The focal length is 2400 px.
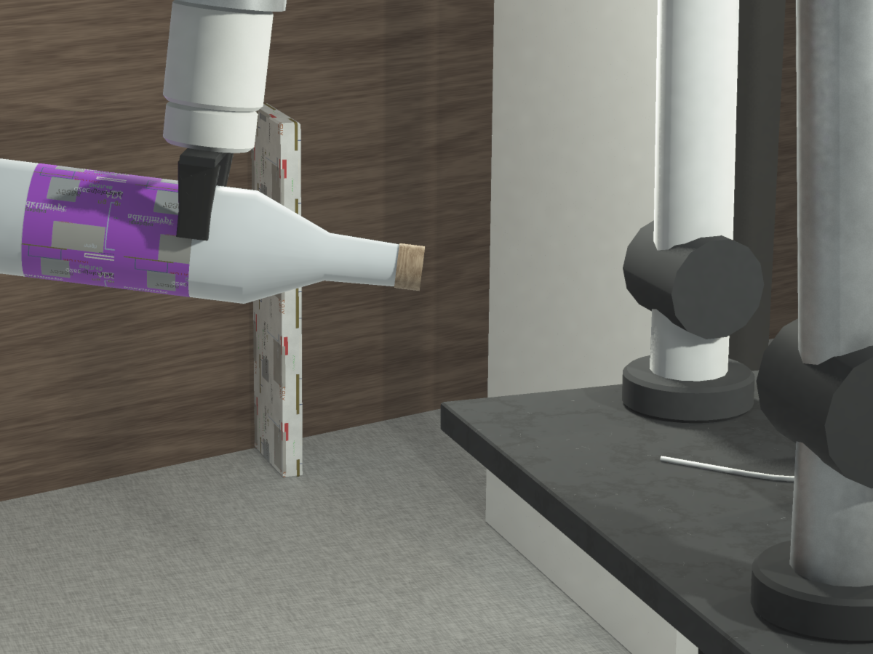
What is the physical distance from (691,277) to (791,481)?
0.763ft

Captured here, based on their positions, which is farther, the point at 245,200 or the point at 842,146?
the point at 842,146

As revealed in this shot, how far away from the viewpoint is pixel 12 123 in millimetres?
4546

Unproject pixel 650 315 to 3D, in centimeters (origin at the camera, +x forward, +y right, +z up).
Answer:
(383.5, 34.1, 1.9)

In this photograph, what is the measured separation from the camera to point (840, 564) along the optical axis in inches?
70.28

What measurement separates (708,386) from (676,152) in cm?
22.5

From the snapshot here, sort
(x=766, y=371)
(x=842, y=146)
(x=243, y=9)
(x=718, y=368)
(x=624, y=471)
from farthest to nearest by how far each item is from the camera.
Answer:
(x=718, y=368) → (x=624, y=471) → (x=766, y=371) → (x=842, y=146) → (x=243, y=9)

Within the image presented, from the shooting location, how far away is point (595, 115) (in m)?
3.972

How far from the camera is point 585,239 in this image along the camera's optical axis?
405.5 centimetres

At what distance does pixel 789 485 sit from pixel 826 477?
0.340 metres

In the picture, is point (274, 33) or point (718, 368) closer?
point (718, 368)

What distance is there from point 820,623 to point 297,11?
3.264 metres

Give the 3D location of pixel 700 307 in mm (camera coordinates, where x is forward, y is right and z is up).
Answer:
(2254, 248, 19)

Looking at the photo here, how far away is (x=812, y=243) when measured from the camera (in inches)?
68.28

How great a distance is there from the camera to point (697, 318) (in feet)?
7.402

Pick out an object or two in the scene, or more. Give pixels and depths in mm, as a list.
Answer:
- bottle (148, 251): 1564 mm

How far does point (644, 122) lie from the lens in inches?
149.31

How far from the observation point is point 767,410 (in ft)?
5.973
